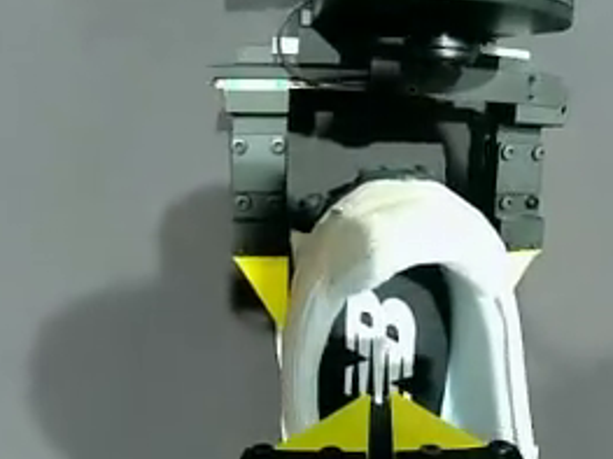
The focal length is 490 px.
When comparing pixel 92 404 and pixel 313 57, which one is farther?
pixel 92 404

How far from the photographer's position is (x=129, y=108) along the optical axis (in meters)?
0.234

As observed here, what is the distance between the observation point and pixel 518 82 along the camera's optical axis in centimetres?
16.0

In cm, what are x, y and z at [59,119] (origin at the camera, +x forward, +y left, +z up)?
(23.3, 13.2, 5.6)

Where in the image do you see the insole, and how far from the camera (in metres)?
[383, 341], 0.190 metres

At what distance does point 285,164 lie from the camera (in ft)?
0.569

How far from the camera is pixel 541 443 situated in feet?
0.756

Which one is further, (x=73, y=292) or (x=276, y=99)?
(x=73, y=292)

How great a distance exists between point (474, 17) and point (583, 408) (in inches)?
9.02

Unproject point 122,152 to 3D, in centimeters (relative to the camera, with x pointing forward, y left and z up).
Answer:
(23.3, 9.3, 3.7)

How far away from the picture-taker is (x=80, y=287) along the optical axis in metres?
0.231

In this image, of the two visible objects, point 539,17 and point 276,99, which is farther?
point 276,99

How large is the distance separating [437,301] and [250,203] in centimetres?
8.3

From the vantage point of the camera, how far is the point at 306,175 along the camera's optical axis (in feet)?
0.767

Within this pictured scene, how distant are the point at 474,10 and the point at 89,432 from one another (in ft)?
0.837

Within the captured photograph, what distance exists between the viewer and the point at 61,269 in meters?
0.232

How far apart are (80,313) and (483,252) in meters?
0.197

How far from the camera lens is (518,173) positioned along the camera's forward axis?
18.0 cm
